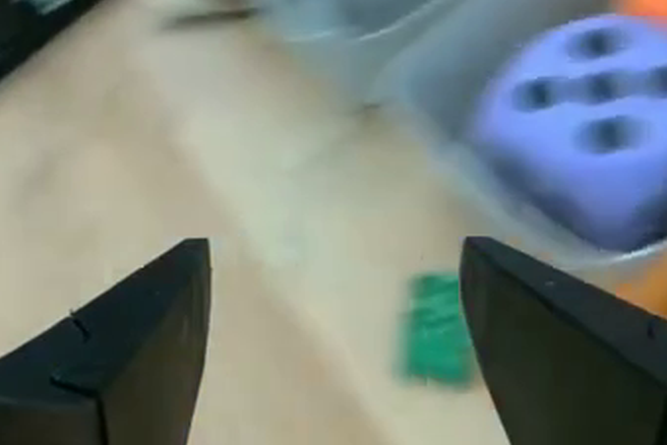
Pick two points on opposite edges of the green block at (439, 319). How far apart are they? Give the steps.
True size ≈ 4.7 cm
Edges: (439, 274), (439, 381)
Size in pixels = 381 - 274 = 107 px
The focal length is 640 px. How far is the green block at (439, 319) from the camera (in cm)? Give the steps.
Distance from the camera = focal length * true size / size in pixels = 640 * 4.7 / 107 = 28.1 cm
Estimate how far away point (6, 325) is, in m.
0.424
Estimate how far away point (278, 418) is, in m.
0.314
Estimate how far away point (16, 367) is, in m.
0.062
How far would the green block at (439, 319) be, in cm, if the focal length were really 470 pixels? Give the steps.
Distance from the camera = focal length * true size / size in pixels = 470 * 4.7 / 107 = 20.6 cm
